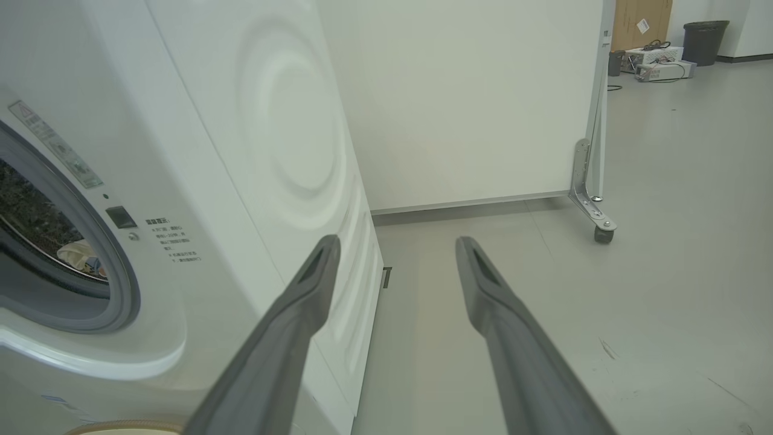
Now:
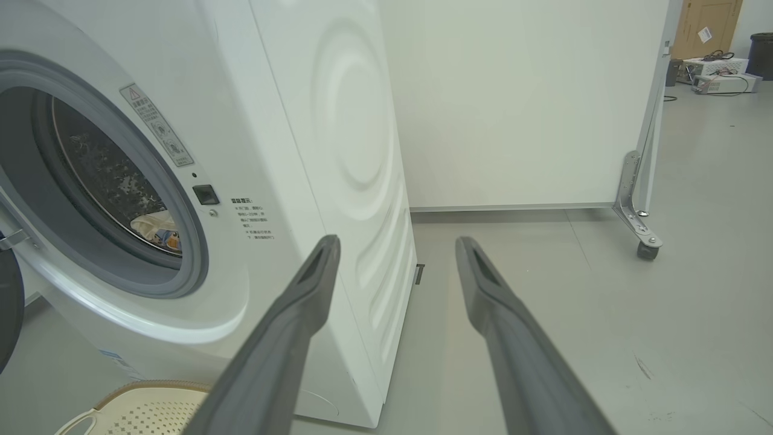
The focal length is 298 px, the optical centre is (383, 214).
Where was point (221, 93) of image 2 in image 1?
[116, 103]
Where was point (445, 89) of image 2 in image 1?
[397, 88]
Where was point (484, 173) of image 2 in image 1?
[443, 170]
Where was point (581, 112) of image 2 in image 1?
[531, 104]
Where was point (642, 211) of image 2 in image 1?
[596, 197]
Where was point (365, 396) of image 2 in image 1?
[330, 413]
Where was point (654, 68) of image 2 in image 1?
[596, 58]
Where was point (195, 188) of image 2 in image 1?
[109, 211]
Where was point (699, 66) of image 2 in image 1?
[640, 56]
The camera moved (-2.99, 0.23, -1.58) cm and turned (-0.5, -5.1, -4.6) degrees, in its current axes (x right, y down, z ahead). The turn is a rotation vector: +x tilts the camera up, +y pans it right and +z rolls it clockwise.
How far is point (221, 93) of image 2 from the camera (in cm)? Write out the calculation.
In image 1: (116, 103)
Lens distortion: too large to triangulate
Depth by eye ≈ 21.1 cm
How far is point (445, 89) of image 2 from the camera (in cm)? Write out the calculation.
In image 1: (397, 88)
Lens distortion: small
With the camera's turn undone = (397, 88) rotated by (0.5, 5.1, 4.6) degrees = (434, 86)
Disparity in x = 434 − 445 = -11 px
Pixels from centre = 434 − 383 = 51 px
Depth = (focal length × move right − pixels from centre × move ahead) ÷ disparity = (298 × (-2.99) − 51 × (-1.58)) ÷ (-11) = (-891.02 − (-80.58)) ÷ (-11) = -810.44 ÷ (-11) = 73.7 cm
